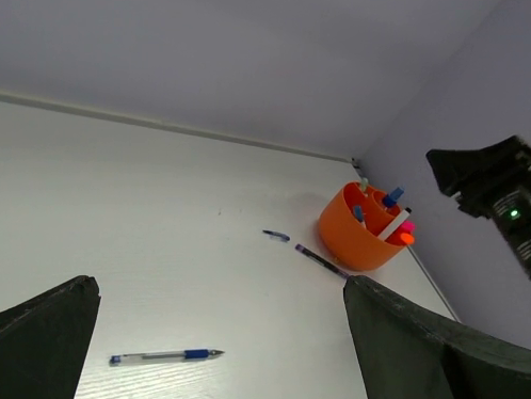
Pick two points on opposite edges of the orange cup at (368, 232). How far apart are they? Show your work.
True size ≈ 13.8 cm
Opposite edges: (334, 198), (392, 256)
Size in pixels = √((392 - 334)² + (256 - 198)²) = 82 px
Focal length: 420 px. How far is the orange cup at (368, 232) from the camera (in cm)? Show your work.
Distance from the camera = focal length × true size / size in pixels = 420 × 13.8 / 82 = 70.7 cm
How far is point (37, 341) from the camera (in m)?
0.11
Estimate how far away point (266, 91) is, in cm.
80.0
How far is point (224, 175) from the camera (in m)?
0.74
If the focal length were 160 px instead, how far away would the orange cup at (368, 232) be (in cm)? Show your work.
Distance from the camera = focal length × true size / size in pixels = 160 × 13.8 / 82 = 26.9 cm
